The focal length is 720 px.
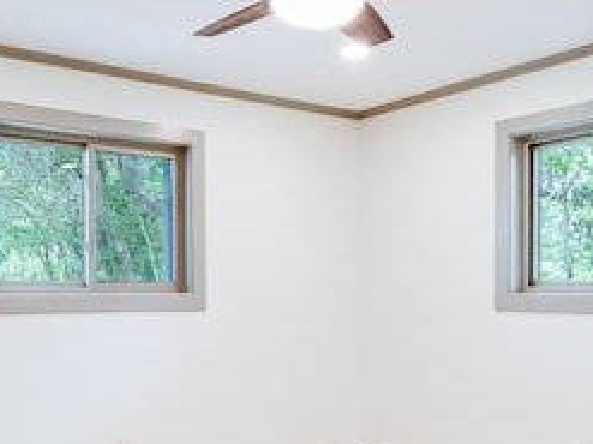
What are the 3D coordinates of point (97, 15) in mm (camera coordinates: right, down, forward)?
(-900, -901, 3296)

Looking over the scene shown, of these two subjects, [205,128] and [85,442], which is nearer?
[85,442]

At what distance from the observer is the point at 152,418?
13.1ft

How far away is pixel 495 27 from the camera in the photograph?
3607mm

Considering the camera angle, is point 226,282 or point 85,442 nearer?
point 85,442

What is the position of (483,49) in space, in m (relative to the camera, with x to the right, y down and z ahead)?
(0.93, -0.85, 3.91)

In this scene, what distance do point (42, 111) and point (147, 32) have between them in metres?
0.72

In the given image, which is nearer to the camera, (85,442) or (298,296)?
(85,442)

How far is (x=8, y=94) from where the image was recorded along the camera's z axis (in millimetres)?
3644

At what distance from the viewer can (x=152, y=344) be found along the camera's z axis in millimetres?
4026

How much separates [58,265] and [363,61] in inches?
77.6

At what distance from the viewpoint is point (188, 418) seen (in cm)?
413

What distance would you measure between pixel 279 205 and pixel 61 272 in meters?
1.49

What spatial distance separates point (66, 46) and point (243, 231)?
4.92ft

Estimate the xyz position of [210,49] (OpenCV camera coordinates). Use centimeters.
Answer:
(-45, -85, 378)

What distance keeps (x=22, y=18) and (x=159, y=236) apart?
1467 mm

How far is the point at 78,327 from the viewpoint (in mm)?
3748

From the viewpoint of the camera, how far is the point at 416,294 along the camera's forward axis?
4659 millimetres

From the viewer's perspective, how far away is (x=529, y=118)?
13.6 ft

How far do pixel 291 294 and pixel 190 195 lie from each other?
3.13 feet

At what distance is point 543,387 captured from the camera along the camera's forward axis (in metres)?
3.93
